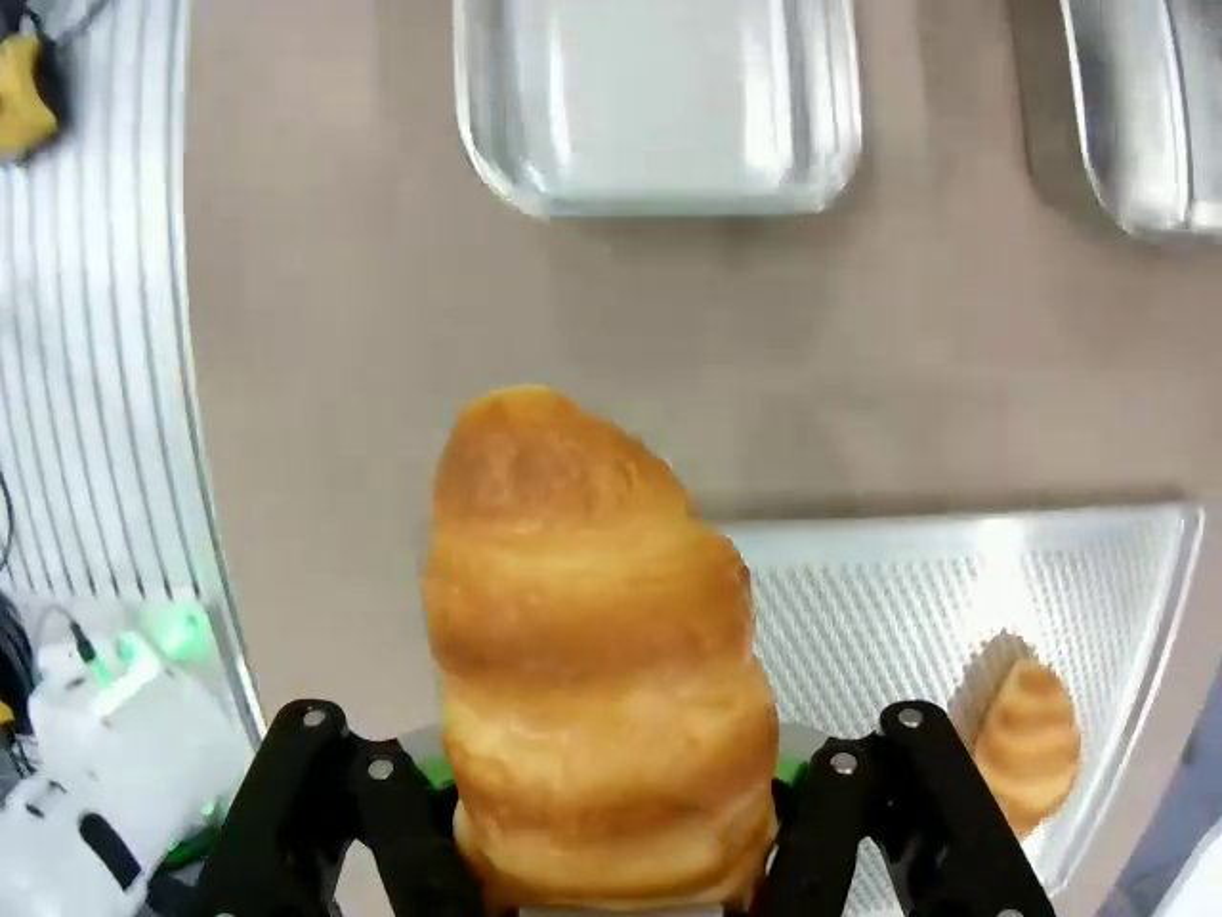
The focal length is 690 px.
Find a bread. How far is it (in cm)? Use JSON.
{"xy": [608, 717], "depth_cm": 7.7}
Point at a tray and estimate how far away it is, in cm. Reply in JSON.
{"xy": [625, 106], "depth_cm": 24.1}
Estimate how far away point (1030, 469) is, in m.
0.286
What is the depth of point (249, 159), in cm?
24.5
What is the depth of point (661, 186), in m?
0.247
